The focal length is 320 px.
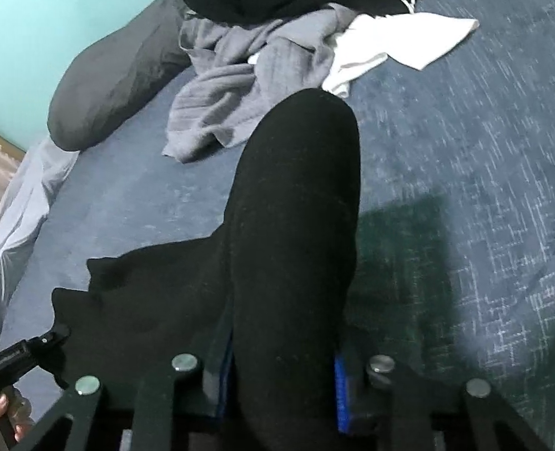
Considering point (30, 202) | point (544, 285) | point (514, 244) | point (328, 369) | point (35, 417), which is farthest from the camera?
point (30, 202)

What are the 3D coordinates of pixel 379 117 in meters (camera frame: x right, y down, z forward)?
(0.098, -0.104, 0.293)

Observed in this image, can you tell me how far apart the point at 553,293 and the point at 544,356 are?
0.121 ft

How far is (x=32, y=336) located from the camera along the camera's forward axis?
1.769 feet

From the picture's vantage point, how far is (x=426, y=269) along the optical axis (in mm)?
196

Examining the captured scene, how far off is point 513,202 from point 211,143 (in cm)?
37.4

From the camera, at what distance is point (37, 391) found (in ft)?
1.376

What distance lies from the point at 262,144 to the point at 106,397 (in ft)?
0.398

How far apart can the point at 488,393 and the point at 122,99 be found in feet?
3.020

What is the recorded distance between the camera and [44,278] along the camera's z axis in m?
0.645

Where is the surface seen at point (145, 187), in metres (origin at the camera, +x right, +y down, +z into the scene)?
(-0.221, -0.063, 0.512)

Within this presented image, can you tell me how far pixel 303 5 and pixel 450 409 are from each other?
51.1 centimetres

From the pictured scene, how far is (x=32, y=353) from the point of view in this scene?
0.279 meters

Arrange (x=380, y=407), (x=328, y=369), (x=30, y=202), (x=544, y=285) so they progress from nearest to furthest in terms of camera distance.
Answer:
(x=380, y=407)
(x=328, y=369)
(x=544, y=285)
(x=30, y=202)

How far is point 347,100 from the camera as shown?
33.5cm

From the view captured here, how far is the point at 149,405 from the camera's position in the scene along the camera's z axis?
0.201ft

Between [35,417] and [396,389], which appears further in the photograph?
[35,417]

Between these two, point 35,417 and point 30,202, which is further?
point 30,202

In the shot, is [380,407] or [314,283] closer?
[380,407]

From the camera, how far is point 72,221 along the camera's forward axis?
0.706 m

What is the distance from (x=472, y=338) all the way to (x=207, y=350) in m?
0.154

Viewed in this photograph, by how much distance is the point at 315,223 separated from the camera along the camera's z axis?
0.395 feet

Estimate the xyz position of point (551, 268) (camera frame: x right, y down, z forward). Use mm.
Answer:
(164, 26, 143)
